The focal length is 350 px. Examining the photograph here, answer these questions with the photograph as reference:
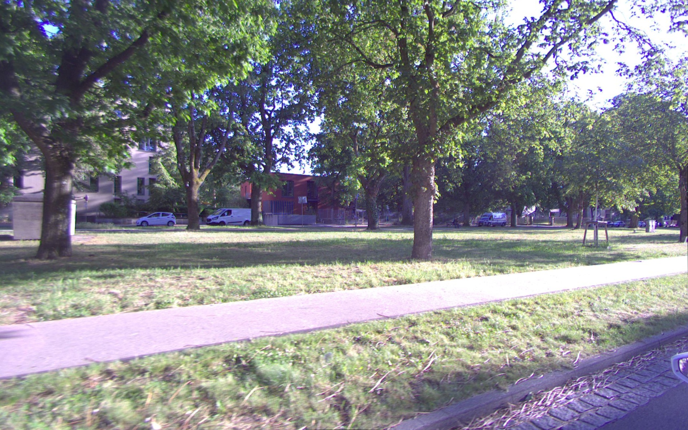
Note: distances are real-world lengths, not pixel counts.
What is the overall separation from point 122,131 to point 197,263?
10.8ft

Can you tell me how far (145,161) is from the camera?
48.3 metres

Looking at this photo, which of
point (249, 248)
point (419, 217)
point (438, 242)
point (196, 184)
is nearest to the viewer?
point (419, 217)

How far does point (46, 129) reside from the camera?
312 inches

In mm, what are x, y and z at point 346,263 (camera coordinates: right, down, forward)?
(5, 1056, 8478)

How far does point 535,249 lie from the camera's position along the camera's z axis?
41.5 ft

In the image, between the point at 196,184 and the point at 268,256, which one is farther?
the point at 196,184

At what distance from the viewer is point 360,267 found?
8.02 meters

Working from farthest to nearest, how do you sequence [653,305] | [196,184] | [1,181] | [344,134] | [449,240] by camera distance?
[1,181] > [196,184] > [449,240] > [344,134] > [653,305]

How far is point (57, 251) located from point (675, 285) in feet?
45.8

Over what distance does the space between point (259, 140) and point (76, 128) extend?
2404 cm

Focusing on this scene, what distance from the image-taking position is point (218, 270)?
277 inches

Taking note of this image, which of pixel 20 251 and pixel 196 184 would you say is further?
pixel 196 184

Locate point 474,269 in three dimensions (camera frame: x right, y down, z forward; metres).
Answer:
(3.17, 1.24, 8.77)

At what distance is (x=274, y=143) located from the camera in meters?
38.1

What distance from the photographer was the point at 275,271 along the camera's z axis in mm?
7224

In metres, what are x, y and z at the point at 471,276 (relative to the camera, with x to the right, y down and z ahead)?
(2.78, 1.26, 7.86)

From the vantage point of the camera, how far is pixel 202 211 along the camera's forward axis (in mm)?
49434

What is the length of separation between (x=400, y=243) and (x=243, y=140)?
18.3 metres

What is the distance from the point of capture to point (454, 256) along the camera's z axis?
10586 mm

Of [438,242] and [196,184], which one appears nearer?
[438,242]

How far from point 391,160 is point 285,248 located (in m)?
4.50

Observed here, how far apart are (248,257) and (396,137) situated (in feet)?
16.9
